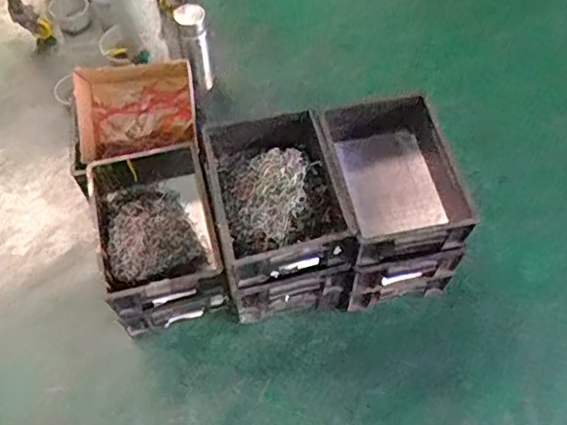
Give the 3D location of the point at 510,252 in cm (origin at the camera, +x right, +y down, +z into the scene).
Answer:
(57.0, 10.2, 153.1)

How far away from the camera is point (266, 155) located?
121.0 cm

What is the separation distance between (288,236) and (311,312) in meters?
0.30

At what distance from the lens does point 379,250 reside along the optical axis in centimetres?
119.9

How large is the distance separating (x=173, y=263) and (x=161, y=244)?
1.86 inches

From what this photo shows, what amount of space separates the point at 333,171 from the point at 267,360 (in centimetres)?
47.5

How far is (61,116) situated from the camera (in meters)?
1.74

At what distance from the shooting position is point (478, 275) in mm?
1503

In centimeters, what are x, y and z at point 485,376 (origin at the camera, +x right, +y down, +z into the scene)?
(47.4, 38.5, 142.8)

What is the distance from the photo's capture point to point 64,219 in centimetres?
153.7

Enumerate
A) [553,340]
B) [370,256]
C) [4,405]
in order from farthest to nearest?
[553,340], [4,405], [370,256]

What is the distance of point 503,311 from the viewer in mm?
1490

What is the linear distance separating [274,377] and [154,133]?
0.69 meters

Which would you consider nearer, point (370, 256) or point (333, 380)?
point (370, 256)

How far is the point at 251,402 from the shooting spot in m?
1.33

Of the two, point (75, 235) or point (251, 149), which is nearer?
point (251, 149)

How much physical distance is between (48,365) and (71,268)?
0.776 ft

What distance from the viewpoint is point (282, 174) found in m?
1.20

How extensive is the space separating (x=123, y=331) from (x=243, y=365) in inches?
11.17

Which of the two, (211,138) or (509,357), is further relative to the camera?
(509,357)

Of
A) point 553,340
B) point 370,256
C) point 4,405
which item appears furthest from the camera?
point 553,340

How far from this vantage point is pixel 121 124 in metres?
1.54

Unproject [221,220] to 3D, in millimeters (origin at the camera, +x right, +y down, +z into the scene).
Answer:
(-125, 16, 1222)
